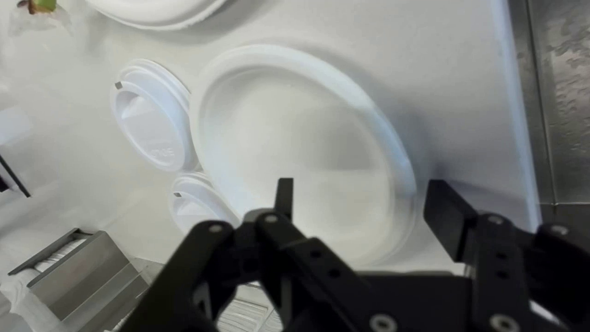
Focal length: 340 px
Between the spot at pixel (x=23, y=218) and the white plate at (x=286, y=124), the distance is 91.1 cm.
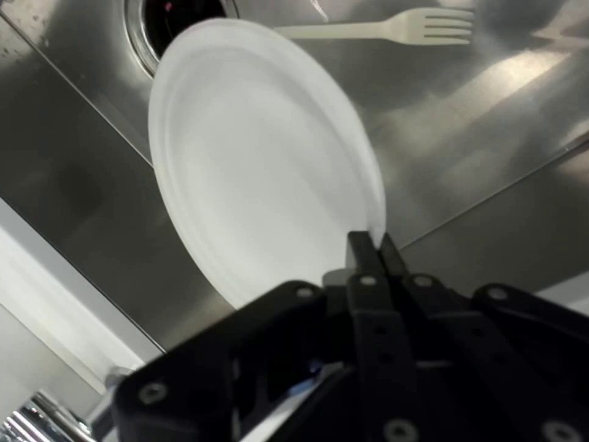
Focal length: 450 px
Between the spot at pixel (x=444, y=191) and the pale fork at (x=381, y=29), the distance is 14.1 cm.
